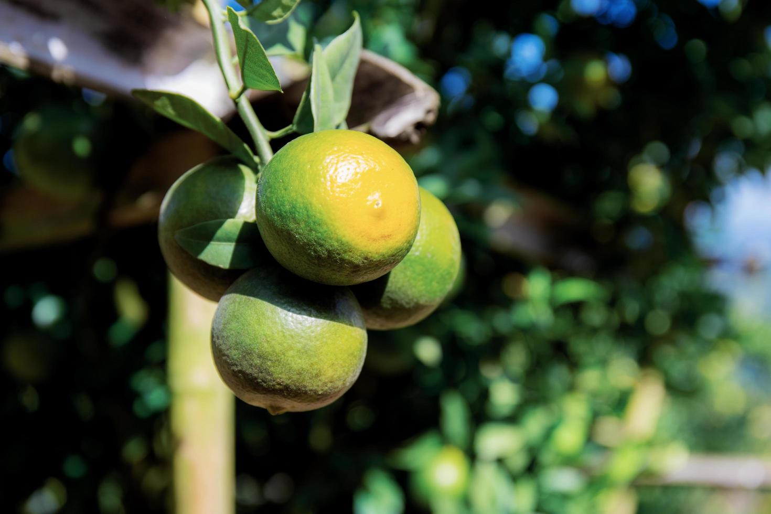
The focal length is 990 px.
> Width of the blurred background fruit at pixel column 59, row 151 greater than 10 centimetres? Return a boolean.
false
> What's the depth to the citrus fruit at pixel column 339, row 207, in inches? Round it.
13 inches
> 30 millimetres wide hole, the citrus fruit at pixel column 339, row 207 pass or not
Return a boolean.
false
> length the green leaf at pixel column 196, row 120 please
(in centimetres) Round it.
6 centimetres
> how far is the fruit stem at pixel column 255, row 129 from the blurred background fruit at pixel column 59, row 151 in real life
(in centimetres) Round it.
29 centimetres
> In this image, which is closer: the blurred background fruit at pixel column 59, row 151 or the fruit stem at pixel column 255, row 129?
the fruit stem
